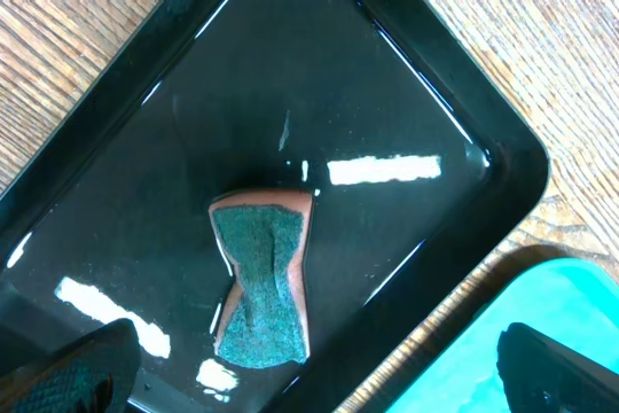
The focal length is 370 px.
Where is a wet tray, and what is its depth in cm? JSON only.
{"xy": [324, 98], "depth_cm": 19.7}
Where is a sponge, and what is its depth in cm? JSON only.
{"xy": [258, 217], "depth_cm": 17.1}
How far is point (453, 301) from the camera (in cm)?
24.5
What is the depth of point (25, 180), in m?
0.15
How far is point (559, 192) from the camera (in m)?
0.24
